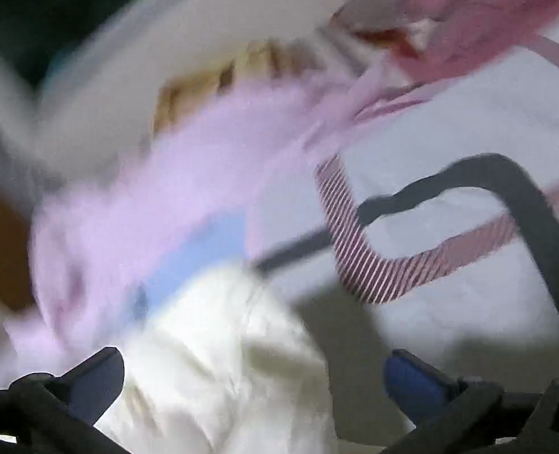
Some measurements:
Need to know if point (553,114) is further from the camera than point (496,94).
no
Judging by depth only, is point (254,230) nearer to the viewer than point (334,242)?
no
Which one is closer to the lens, point (307,59) or point (493,225), in this image?
Point (493,225) is closer to the camera.
So how far away from us is point (42,329) in this picture (mm)?
About 463 mm.
What is the distance between point (496,94) and point (493,225), measured point to point (mm)?
My estimate is 126 mm.
